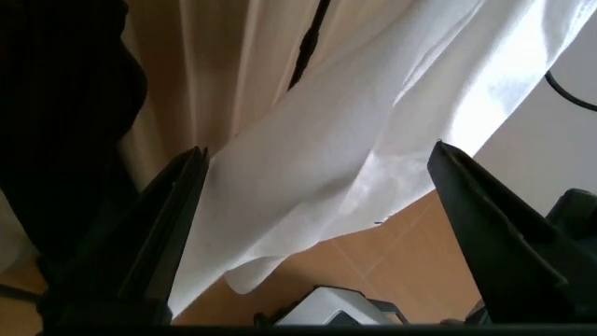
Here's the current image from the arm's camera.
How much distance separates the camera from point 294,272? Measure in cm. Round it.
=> 123 centimeters
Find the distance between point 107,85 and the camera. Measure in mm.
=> 270 millimeters
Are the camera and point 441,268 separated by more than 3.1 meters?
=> no
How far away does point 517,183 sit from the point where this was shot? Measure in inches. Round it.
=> 55 inches
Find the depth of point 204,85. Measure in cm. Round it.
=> 90 centimeters
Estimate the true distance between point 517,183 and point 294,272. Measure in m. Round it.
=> 1.10 meters
